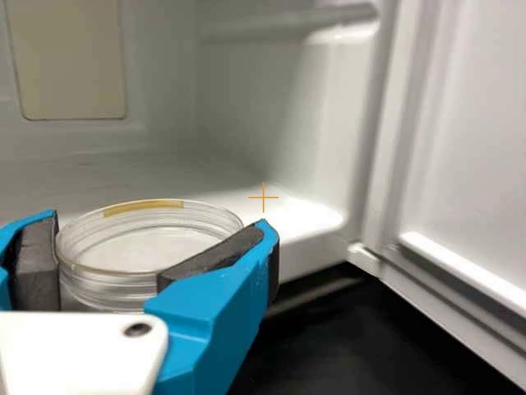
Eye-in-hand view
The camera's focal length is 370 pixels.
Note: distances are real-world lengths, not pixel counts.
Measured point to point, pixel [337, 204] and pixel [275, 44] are 5.5 inches apart.
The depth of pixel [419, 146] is 8.4 inches.
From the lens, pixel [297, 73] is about 11.2 inches away.
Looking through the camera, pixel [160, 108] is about 17.1 inches away.
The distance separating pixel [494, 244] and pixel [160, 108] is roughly 14.4 inches.
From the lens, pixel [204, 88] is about 16.7 inches away.
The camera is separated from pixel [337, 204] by 10.8 inches.
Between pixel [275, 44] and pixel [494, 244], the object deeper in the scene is pixel [275, 44].
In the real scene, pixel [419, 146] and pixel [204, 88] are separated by 10.9 inches, point to point.
